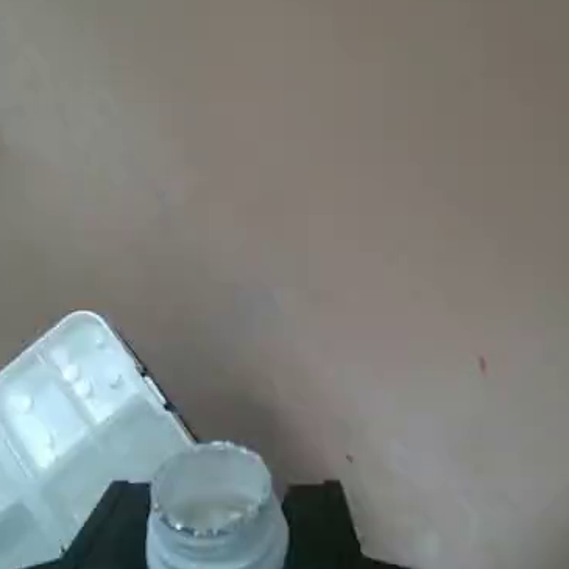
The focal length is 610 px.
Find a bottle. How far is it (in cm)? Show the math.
Location: (219, 537)
Opposite edges: (148, 565), (282, 565)
Apparent span = 282 - 148 = 134 px
True span ≈ 2.6 cm
Distance = focal length × true span / apparent span = 610 × 2.6 / 134 = 11.8 cm
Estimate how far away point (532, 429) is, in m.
0.28
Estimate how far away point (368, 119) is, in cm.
32.1
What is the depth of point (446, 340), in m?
0.29
